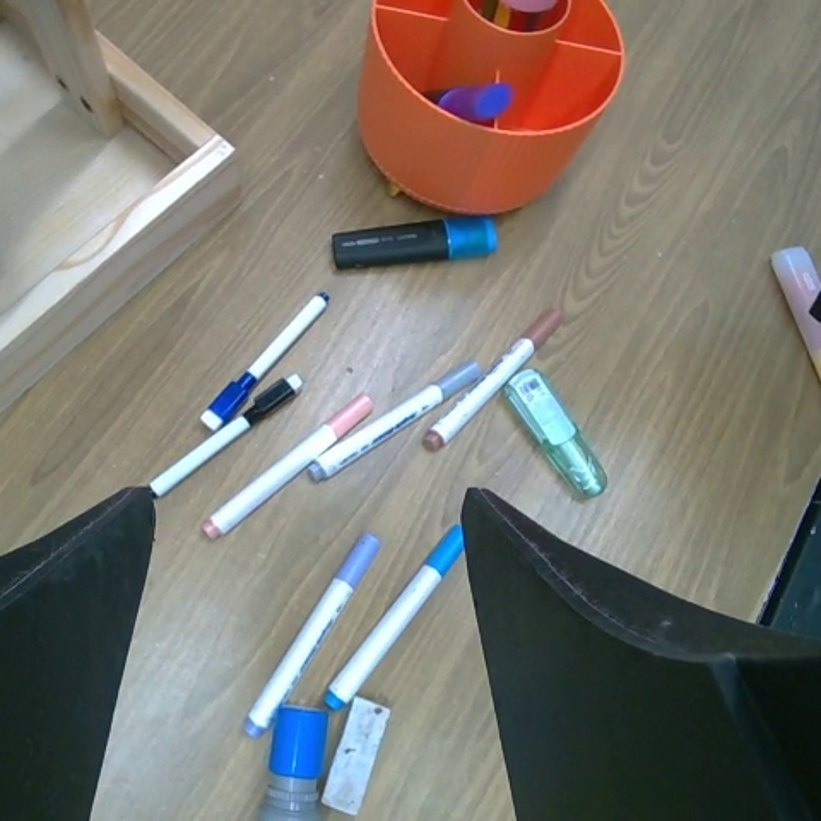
- If I wanted my jaws lined up with the pink-capped pen seen at [248, 500], how far would I slide sideways in inches?
- Left 1.7 in.
- Find: distance between gripper tips and the orange cup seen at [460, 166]. Answer in inches.
- About 11.8 in.
- What left-right shift would put the TCP in line with the blue cap seen at [298, 751] in inches?
- Left 0.5 in.
- How far forward must the end effector still travel before its fingertips draw even with the pink-capped pen seen at [248, 500] in inches?
- About 5.1 in.
- Robot, how far are your fingertips from the small white block seen at [366, 726] in inches?
- About 9.8 in.
